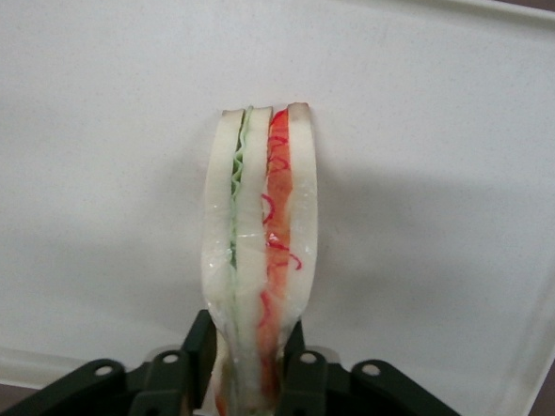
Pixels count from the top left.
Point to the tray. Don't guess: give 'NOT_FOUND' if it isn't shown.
(446, 169)
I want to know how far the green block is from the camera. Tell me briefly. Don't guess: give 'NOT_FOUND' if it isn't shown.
NOT_FOUND
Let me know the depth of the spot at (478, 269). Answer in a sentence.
Measured from the camera, the spot at (478, 269) is 0.217 m away.
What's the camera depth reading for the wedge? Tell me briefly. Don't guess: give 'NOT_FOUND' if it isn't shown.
The camera is separated from the wedge by 0.146 m.
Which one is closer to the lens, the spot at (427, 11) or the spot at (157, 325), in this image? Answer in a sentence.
In the depth comparison of the spot at (427, 11) and the spot at (157, 325), the closer one is the spot at (427, 11).
